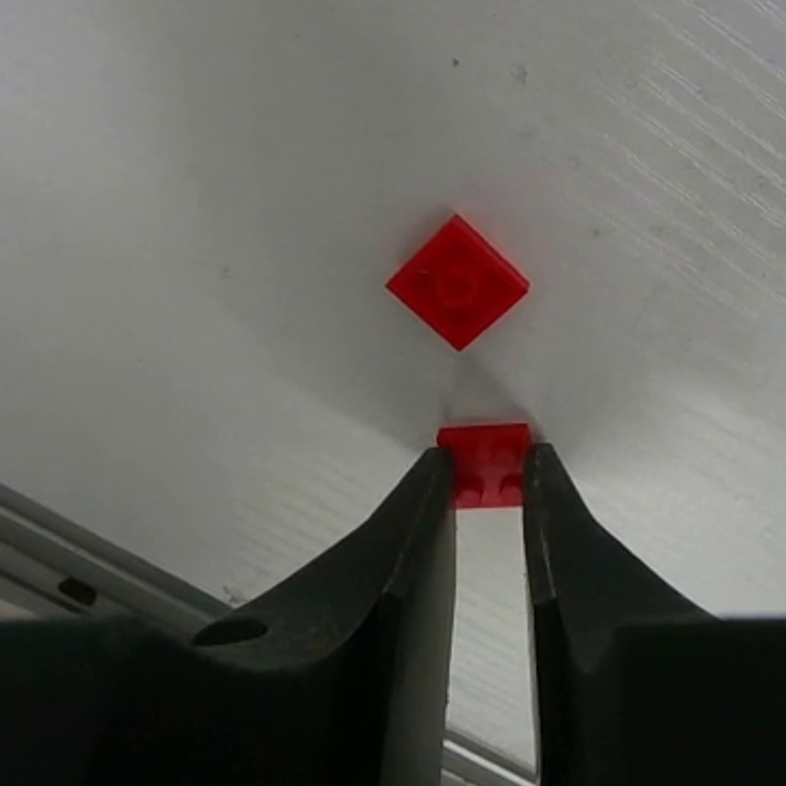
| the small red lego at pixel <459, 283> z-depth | 5.2 inches |
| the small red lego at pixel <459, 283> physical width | 0.6 inches |
